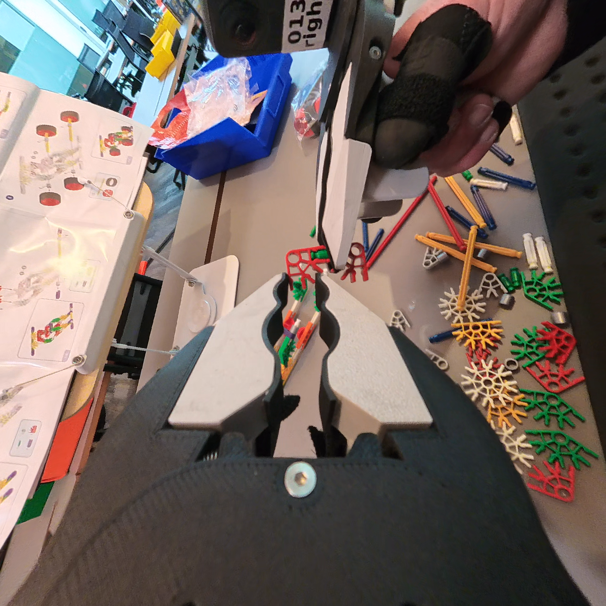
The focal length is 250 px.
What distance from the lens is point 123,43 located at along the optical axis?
3.716 m

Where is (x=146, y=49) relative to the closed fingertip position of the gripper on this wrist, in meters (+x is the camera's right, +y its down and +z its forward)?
(-1.683, -2.719, 2.589)

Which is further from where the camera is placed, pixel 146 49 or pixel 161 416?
pixel 146 49

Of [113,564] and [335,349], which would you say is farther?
[335,349]

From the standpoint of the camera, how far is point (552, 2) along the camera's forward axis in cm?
13.0

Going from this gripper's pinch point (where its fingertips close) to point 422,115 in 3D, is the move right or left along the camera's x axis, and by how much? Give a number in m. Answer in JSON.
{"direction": "right", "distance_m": 0.057}

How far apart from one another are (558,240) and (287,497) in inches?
11.25

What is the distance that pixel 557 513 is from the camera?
0.178 metres

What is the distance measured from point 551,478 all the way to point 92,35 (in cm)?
693.9

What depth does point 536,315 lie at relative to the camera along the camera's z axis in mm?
214

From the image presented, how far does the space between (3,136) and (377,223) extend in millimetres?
495

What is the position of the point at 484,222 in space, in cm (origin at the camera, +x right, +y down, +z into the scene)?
(18.0, -8.0, 25.2)

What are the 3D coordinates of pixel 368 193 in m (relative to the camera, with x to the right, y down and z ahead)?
(0.036, -0.061, 0.141)

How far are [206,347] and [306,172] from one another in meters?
0.419

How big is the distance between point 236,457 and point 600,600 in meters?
0.273

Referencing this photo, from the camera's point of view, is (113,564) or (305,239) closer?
(113,564)

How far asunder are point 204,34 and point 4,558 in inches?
166.33

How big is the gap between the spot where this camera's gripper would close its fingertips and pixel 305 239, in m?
0.251

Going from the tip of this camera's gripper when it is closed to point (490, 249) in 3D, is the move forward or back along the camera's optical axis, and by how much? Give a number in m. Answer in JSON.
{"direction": "forward", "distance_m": 0.090}

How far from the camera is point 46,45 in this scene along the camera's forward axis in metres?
3.875

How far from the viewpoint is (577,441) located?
7.02 inches

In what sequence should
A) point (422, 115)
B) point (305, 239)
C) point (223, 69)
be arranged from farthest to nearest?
1. point (223, 69)
2. point (305, 239)
3. point (422, 115)

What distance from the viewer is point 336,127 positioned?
140 millimetres

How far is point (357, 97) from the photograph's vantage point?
4.70 inches

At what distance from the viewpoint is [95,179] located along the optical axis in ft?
1.158

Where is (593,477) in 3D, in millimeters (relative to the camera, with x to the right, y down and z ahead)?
(199, 119, 174)

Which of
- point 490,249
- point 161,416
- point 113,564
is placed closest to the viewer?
point 113,564
